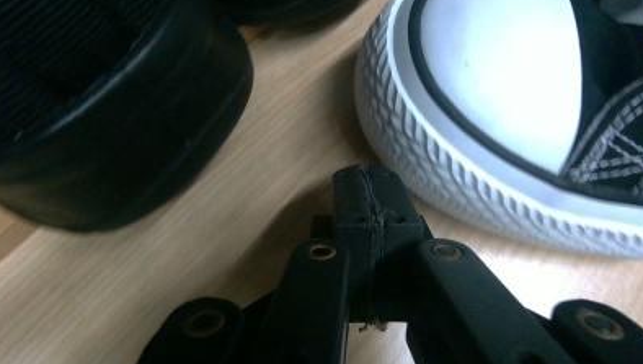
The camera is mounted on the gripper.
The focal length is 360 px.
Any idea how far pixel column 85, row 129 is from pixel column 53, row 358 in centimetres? 8.1cm
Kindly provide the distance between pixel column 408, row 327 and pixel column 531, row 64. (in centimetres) 7.7cm
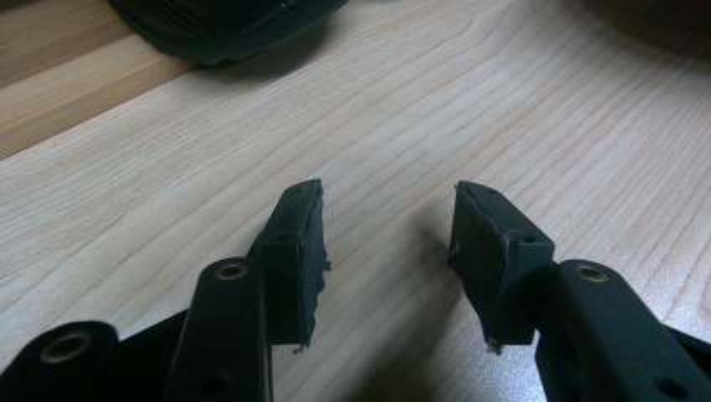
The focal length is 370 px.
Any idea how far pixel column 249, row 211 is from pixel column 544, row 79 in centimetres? 12.7cm
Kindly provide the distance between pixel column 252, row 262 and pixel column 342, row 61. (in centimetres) 10.8cm
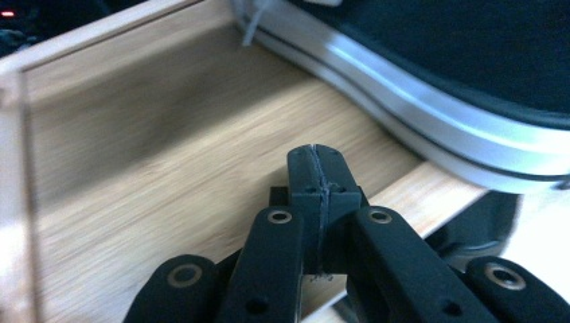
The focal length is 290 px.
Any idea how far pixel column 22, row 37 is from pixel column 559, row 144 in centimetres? 163.6cm
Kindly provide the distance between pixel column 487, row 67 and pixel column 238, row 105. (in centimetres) 9.9cm
